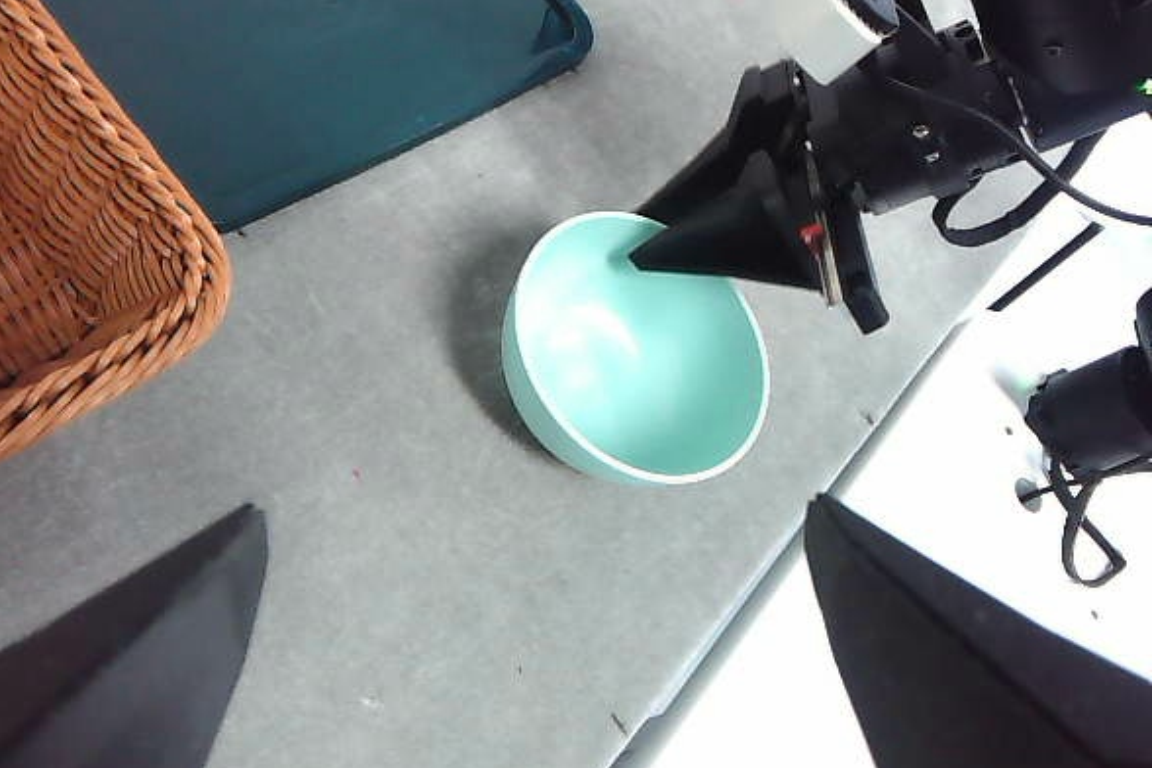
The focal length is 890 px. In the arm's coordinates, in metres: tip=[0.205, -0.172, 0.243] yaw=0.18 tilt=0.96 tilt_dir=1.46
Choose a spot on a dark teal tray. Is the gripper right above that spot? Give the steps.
Dark teal tray: at (292, 16)
Going straight down, the gripper lands at: (298, 724)
Gap right in the picture ≈ -0.046 m
Gap up in the picture ≈ 0.298 m
Picture right, in the arm's axes = (cos(yaw), sin(yaw)) = (cos(0.18), sin(0.18)) = (0.984, 0.179)
Picture up, in the arm's axes = (-sin(yaw), cos(yaw)) = (-0.179, 0.984)
Move = gap right × picture right + gap up × picture up = -0.046 × (0.984, 0.179) + 0.298 × (-0.179, 0.984) = (-0.099, 0.285) m
Goal = tip + move = (0.205, -0.172) + (-0.099, 0.285) = (0.106, 0.113) m
Length of the move = √((-0.099)² + 0.285²) = 0.302 m
Lined up (within 0.02 m)? 0.302 ≥ 0.02, so no
